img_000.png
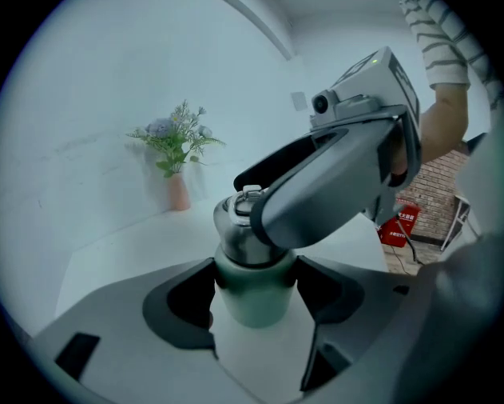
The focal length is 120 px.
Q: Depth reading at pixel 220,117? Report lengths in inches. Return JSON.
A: {"value_in": 19.3}
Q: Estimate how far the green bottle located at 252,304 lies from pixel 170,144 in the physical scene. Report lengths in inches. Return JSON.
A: {"value_in": 14.7}
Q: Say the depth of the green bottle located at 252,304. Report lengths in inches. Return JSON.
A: {"value_in": 3.6}
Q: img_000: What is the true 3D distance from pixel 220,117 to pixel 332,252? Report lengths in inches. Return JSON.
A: {"value_in": 25.4}
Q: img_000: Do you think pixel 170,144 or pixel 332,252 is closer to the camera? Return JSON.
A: {"value": "pixel 332,252"}
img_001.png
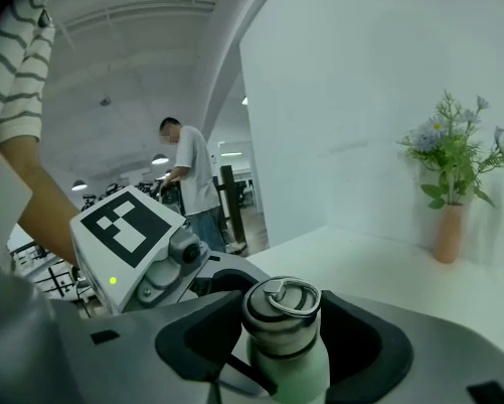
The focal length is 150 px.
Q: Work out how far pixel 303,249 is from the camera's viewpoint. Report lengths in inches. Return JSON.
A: {"value_in": 16.2}
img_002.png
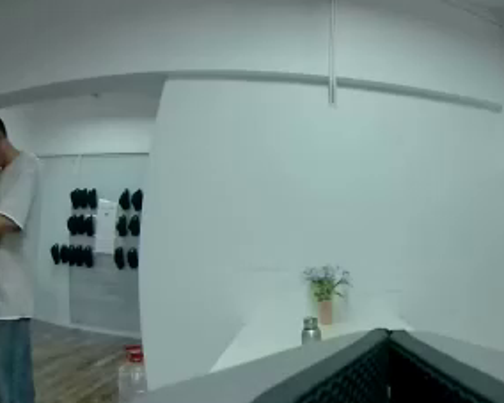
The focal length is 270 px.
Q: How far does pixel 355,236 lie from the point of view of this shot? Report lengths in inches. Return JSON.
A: {"value_in": 53.8}
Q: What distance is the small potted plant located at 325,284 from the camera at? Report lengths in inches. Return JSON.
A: {"value_in": 48.8}
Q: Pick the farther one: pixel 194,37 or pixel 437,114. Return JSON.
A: {"value": "pixel 194,37"}
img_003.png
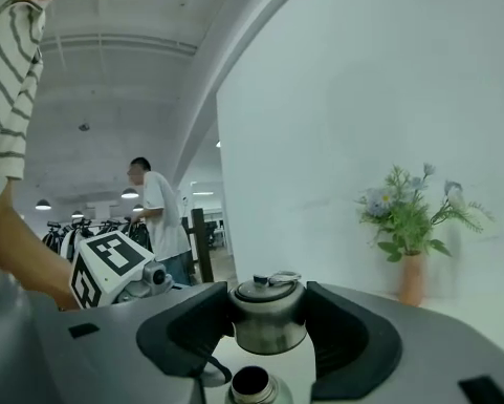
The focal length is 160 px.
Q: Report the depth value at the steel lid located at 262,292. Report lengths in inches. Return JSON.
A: {"value_in": 3.8}
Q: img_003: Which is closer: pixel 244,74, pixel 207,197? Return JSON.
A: {"value": "pixel 244,74"}
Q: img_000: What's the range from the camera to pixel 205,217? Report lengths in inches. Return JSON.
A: {"value_in": 14.3}
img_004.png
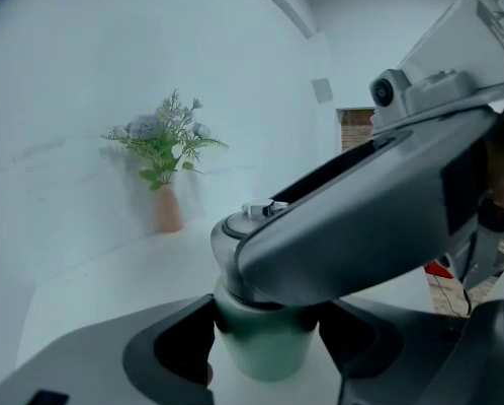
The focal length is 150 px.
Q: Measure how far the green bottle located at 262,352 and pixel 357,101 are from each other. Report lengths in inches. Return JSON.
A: {"value_in": 68.4}
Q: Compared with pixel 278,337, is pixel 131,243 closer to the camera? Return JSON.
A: {"value": false}
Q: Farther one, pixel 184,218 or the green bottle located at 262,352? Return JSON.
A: {"value": "pixel 184,218"}
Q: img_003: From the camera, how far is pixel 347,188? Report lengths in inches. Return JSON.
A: {"value_in": 16.5}
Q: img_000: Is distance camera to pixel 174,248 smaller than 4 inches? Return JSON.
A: {"value": false}
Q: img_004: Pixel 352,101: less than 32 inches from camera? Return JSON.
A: {"value": false}
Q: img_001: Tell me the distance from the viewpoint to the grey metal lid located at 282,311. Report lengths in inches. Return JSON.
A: {"value_in": 2.8}
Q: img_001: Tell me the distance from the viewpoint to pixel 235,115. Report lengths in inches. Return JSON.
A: {"value_in": 155.9}
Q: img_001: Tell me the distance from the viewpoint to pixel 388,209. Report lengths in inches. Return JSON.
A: {"value_in": 12.7}
